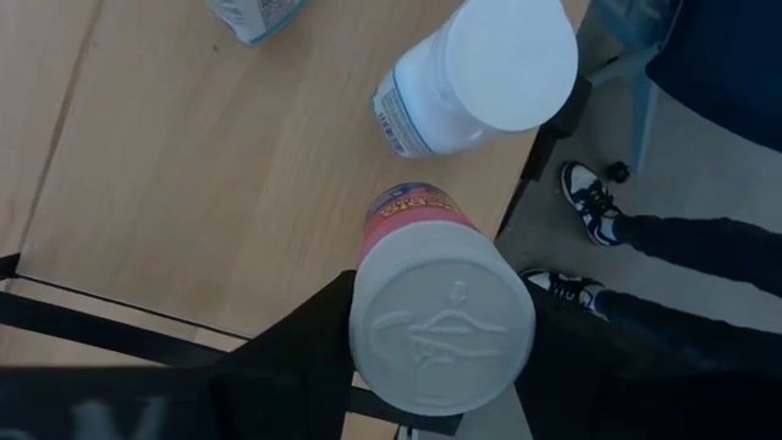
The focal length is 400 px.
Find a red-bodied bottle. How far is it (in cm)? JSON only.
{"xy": [441, 311], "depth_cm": 8.0}
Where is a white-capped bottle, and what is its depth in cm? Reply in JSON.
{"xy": [482, 73], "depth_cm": 10.6}
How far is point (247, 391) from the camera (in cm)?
4.0
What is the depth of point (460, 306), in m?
0.080
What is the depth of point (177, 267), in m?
0.176
